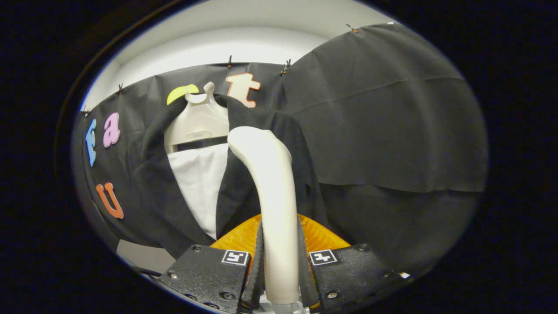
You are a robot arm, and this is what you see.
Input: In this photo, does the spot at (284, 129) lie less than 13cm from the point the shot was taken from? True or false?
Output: False
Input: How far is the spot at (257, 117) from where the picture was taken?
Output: Around 24.1cm
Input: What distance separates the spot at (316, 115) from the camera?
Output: Around 58.0cm
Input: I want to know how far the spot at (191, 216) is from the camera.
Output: Around 17.6cm
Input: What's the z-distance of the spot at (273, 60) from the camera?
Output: Around 72.8cm
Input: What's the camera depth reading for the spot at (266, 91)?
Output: Around 75.8cm
